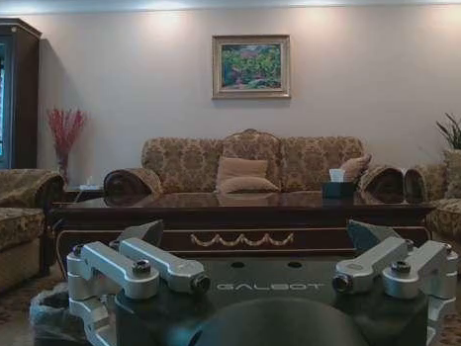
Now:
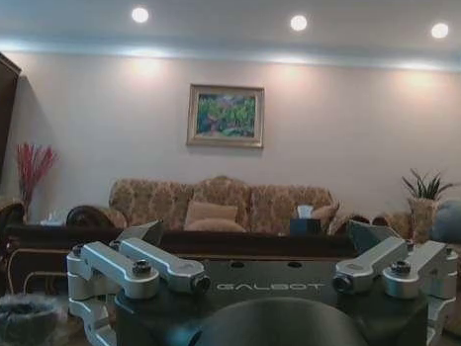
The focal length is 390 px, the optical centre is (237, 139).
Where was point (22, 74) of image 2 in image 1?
[43, 37]
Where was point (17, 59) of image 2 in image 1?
[36, 22]
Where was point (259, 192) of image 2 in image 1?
[288, 144]
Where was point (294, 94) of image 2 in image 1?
[321, 39]
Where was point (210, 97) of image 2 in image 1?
[233, 48]
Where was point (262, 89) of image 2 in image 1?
[287, 36]
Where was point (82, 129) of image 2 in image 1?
[108, 89]
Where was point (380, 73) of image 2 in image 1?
[414, 10]
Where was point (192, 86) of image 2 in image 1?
[214, 38]
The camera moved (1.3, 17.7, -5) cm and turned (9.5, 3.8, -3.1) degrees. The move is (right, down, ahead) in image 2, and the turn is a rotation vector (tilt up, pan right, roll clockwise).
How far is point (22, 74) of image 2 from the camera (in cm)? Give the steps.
Match in image 1: (43, 37)
Lens distortion: small
With the camera's turn undone = (43, 37) rotated by (-9.5, -3.8, 3.1) degrees = (21, 90)
Disparity in y = 90 - 74 = 16 px
Pixels from centre = 90 - 139 = -49 px
Depth = (focal length · move down - pixels from centre · move ahead) / disparity = (390 · 17.7 - (-49) · (-5)) / 16 = (6903 - 245) / 16 = 6658 / 16 = 416.1 cm
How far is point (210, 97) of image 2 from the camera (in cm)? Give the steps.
Match in image 1: (233, 48)
Lens distortion: small
With the camera's turn undone = (233, 48) rotated by (-9.5, -3.8, 3.1) degrees = (211, 113)
Disparity in y = 113 - 97 = 16 px
Pixels from centre = 113 - 139 = -26 px
Depth = (focal length · move down - pixels from centre · move ahead) / disparity = (390 · 17.7 - (-26) · (-5)) / 16 = (6903 - 130) / 16 = 6773 / 16 = 423.3 cm
